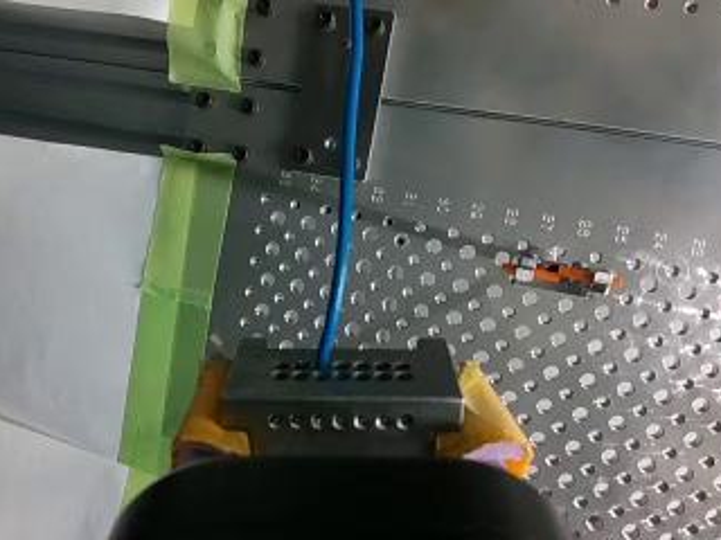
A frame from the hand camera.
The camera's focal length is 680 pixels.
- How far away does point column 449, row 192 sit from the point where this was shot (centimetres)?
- It's roughly 40.6 cm from the lens.
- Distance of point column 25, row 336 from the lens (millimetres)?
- Approximately 468 mm.
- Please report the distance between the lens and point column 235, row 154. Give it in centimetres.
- Roughly 42.9 cm from the viewpoint.
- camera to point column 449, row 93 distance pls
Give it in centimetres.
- Roughly 40.4 cm from the viewpoint.
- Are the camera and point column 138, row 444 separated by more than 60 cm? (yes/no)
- no
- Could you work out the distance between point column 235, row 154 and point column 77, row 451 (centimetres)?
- ~23.3 cm
